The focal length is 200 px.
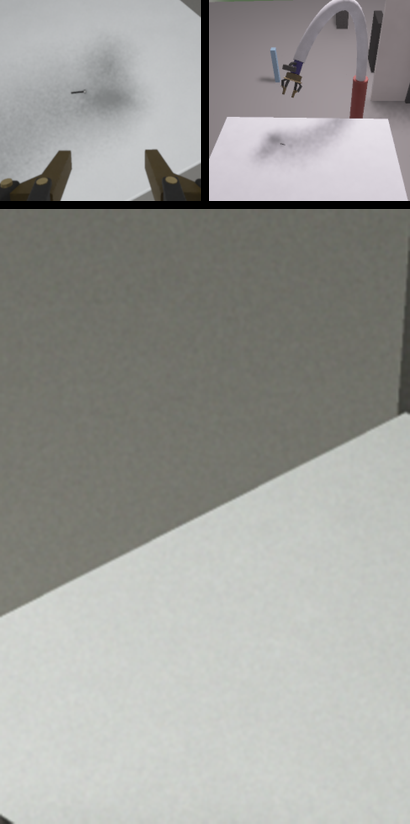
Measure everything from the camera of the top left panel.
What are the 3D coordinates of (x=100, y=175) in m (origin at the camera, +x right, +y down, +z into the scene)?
(0.000, 0.100, 0.268)

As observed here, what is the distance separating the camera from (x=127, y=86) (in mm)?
344

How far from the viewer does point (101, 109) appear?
1.056 ft

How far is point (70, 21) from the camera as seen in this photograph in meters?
0.448

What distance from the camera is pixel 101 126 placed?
306 millimetres

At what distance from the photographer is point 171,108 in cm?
31.7

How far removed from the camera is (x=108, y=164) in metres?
0.276

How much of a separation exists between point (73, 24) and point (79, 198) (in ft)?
1.146

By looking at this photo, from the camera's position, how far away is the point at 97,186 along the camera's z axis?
261 mm

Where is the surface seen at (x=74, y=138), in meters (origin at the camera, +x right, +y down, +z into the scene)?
(-0.039, 0.056, 0.298)

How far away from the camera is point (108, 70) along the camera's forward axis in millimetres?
365

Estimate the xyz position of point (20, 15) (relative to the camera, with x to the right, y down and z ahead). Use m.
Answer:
(-0.187, -0.200, 0.467)

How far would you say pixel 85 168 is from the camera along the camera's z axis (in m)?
0.274
